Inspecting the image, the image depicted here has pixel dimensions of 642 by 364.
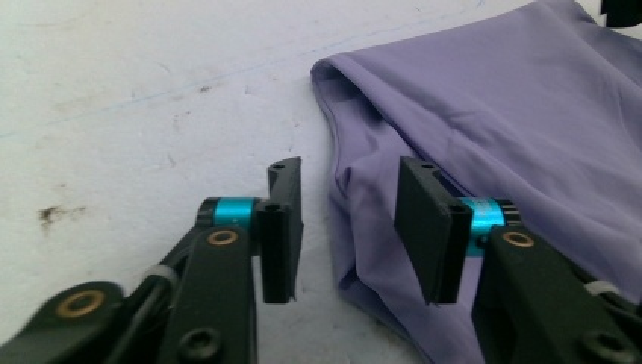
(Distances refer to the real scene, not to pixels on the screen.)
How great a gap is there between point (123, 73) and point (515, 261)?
16.2 centimetres

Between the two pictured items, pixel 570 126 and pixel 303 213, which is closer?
pixel 303 213

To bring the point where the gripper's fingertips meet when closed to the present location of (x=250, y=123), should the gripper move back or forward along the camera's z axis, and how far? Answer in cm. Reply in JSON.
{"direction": "forward", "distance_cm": 2.8}

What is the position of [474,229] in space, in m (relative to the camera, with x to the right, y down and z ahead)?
(0.037, 0.012, 0.079)

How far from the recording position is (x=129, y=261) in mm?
103

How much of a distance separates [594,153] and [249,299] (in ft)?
0.626

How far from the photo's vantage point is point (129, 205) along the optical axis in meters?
0.113

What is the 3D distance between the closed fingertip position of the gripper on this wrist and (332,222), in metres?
0.010

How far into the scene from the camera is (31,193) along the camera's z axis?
4.31 inches

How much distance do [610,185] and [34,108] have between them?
25.3 cm

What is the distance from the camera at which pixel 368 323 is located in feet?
0.339

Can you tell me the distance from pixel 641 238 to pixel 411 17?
168 mm

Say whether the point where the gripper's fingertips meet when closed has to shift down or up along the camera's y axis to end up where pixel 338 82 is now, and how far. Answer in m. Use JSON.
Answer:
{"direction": "up", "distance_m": 0.056}

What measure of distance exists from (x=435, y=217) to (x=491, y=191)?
0.232 ft

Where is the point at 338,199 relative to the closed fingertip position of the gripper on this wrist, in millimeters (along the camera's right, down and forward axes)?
(-4, -1, 1)

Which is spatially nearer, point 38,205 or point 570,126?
point 38,205

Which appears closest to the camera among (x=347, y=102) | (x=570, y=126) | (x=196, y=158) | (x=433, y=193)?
(x=433, y=193)

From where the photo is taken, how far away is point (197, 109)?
0.461 ft

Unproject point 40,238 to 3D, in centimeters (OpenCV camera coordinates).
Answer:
(-8.8, 1.8, 10.2)

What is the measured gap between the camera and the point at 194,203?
0.385 ft

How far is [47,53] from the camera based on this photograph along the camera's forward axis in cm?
14.3

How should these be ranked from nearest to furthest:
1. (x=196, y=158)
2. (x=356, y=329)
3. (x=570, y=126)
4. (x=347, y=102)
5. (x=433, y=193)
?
(x=433, y=193), (x=356, y=329), (x=196, y=158), (x=347, y=102), (x=570, y=126)

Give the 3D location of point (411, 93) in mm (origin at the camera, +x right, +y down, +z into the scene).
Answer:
(45, -45, 165)

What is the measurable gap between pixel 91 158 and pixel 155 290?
0.084m

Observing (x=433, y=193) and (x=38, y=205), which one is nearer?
(x=433, y=193)

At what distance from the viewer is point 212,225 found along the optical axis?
79 mm

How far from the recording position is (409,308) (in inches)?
3.72
